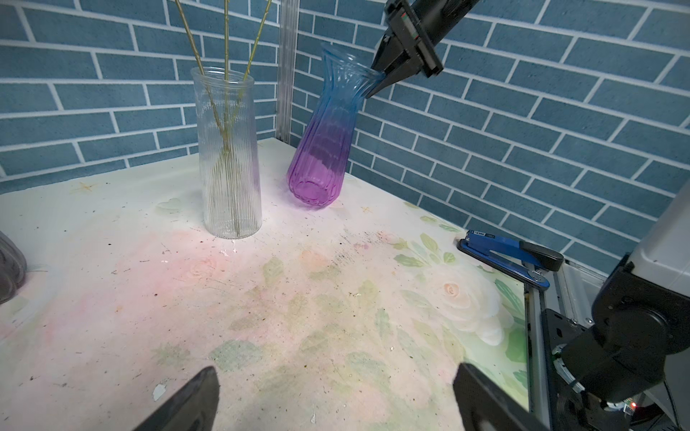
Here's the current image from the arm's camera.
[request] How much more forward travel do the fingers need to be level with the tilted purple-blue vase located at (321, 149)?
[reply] 0.350 meters
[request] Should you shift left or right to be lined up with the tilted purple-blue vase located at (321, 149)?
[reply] Left
